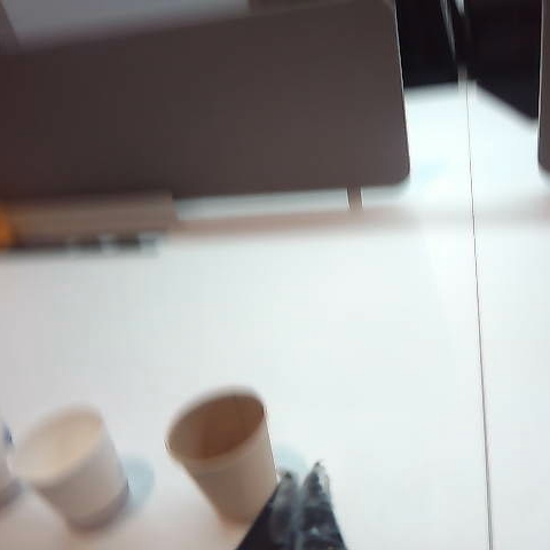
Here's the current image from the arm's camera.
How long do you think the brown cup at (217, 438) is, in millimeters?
Approx. 96 millimeters.

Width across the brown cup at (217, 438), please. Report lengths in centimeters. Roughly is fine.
Approx. 7 centimeters.

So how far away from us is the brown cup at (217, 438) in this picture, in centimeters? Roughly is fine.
Approx. 44 centimeters.

